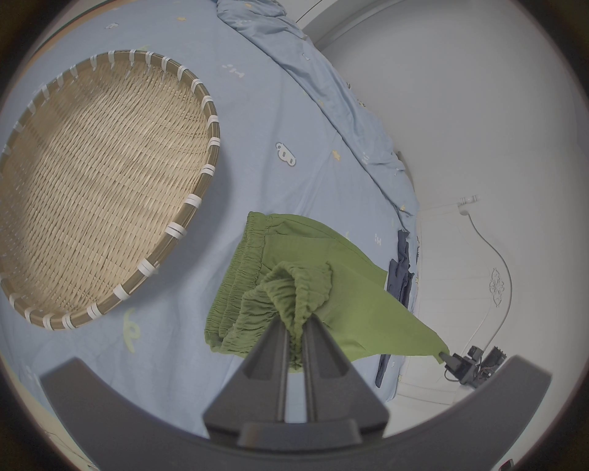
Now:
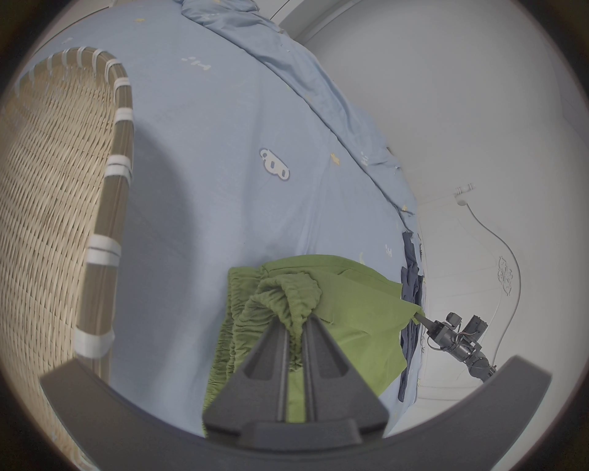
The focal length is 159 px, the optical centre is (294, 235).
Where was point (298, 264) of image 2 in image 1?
[293, 220]
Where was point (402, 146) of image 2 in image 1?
[413, 152]
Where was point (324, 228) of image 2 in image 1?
[317, 204]
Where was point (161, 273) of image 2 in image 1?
[207, 206]
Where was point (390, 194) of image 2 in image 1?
[389, 193]
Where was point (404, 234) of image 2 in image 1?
[399, 232]
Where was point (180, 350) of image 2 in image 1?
[209, 255]
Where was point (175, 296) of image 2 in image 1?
[213, 221]
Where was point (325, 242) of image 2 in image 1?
[316, 214]
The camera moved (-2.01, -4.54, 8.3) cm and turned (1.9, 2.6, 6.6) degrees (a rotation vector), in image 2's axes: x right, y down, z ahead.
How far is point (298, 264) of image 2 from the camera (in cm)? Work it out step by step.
Match in image 1: (293, 220)
Lens distortion: small
With the camera's turn undone = (293, 220) rotated by (-1.9, -2.6, -6.6) degrees = (284, 226)
Shift in y = 226 - 264 = -38 px
Pixels from centre = 226 - 235 = -9 px
Depth = (focal length × move down - pixels from centre × move ahead) / shift = (159 × (-4.54) - (-9) × 8.3) / (-38) = (-721.86 - (-74.7)) / (-38) = -647.16 / (-38) = 17.0 cm
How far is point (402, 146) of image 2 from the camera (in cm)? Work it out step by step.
Match in image 1: (413, 152)
Lens distortion: too large to triangulate
Depth ≈ 120.4 cm
